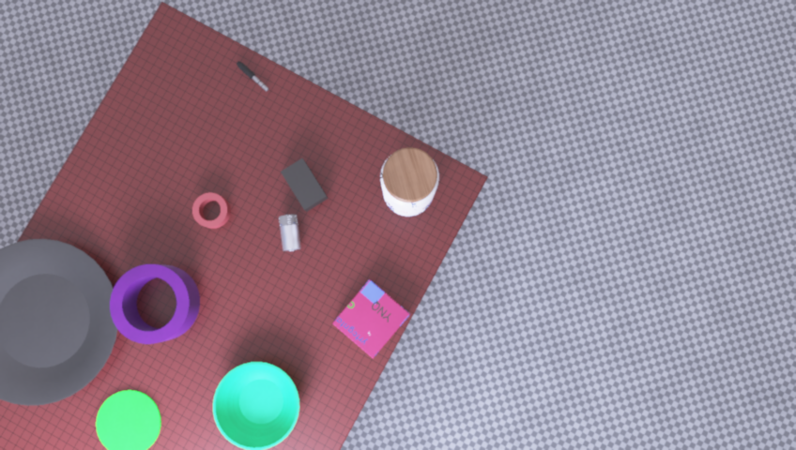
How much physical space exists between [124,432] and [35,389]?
140 millimetres

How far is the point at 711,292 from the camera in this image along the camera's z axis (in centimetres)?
151.5

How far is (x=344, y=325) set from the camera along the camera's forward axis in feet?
2.893

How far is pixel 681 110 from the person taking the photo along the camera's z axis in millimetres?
1555

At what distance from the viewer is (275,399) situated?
895 millimetres

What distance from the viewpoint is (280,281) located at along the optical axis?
91.4 cm

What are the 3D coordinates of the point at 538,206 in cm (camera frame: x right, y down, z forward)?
(34.5, -4.5, 153.5)

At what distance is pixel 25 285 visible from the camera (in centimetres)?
91.1

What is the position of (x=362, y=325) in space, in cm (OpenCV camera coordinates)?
(-5.0, 14.3, 88.2)

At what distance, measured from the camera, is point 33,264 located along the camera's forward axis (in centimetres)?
90.8

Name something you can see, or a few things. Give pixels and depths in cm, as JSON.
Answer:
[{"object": "coaster", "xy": [129, 421], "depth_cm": 89.3}]

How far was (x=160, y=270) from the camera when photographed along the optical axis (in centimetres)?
86.8

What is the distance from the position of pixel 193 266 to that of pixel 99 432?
0.269 m

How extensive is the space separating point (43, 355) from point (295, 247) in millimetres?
397

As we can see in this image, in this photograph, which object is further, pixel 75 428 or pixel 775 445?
pixel 775 445

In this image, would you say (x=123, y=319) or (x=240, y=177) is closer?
(x=123, y=319)

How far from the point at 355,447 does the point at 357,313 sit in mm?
728
